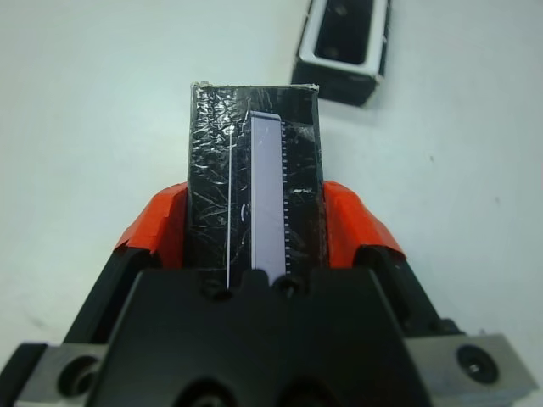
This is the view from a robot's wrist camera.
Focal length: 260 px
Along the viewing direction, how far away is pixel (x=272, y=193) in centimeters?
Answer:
10.5 centimetres.
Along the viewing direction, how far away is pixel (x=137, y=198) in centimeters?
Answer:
13.6 centimetres.
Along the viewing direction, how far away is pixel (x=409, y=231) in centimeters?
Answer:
12.8 centimetres.
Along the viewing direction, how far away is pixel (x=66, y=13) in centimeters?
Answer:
18.4 centimetres.
